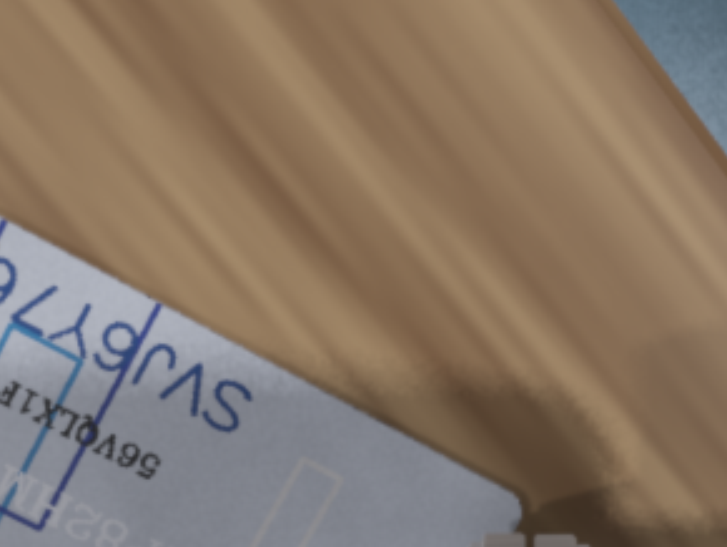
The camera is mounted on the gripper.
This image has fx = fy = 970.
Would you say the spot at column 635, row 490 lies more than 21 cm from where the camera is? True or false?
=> False
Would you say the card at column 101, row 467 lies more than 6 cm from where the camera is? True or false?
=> True
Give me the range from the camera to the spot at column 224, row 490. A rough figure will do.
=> About 13 cm
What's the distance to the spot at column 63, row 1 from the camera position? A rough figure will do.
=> About 12 cm
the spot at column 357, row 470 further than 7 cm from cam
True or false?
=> True
